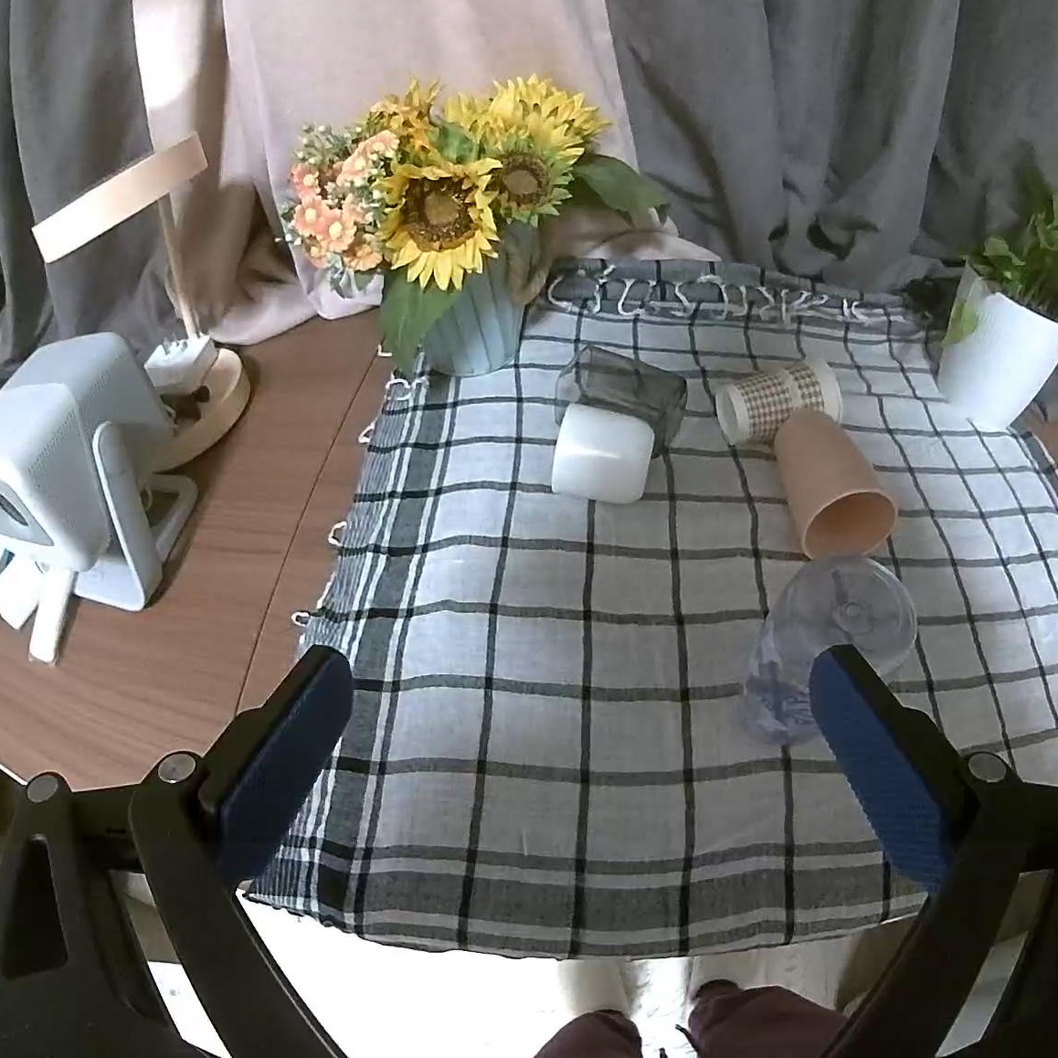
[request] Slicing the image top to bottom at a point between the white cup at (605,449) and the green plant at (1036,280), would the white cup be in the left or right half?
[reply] left
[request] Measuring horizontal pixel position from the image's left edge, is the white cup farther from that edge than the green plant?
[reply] no
